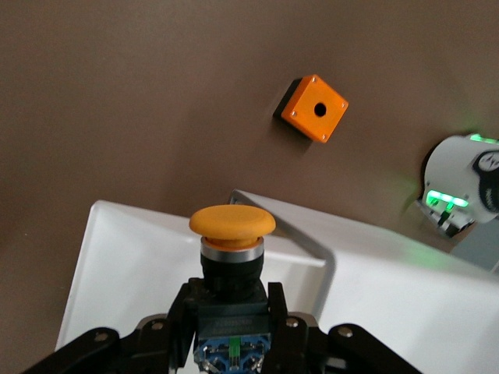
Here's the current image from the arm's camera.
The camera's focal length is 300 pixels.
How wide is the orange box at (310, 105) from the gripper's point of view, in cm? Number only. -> 9.5
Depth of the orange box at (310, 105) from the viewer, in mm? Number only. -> 449
